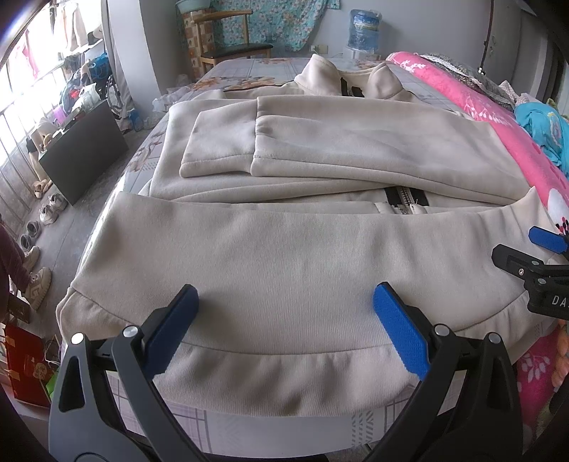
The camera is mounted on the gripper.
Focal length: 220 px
[request] Camera-wise, the bed at (x=249, y=68) or the zipper at (x=404, y=203), which is closer?
[reply] zipper
[request] Depth estimate for point (x=281, y=375), please. Report lengths in centimetres. Roughly is fine. Digits only.
[reply] 8
[request] Could you estimate how far point (x=320, y=111) is from the camera (centimetres)? Roughly is fine. Digits only.
[reply] 22
[request] Depth of point (x=199, y=345) from the viewer (centimetres)? Roughly is fine. Digits only.
[reply] 9
[request] Depth of point (x=261, y=303) from the viewer (centimetres)? Roughly is fine. Digits only.
[reply] 11
[request] Depth estimate for point (x=230, y=267), please. Report lengths in centimetres. Roughly is fine. Digits only.
[reply] 12
[request] Do you think point (x=239, y=193) or point (x=392, y=76) is closer to the camera?
[reply] point (x=239, y=193)
[request] what is distance between the bed at (x=249, y=68) and the zipper at (x=404, y=203)
Report lengths in centimetres. Roughly is fine. Digits only.
[reply] 50
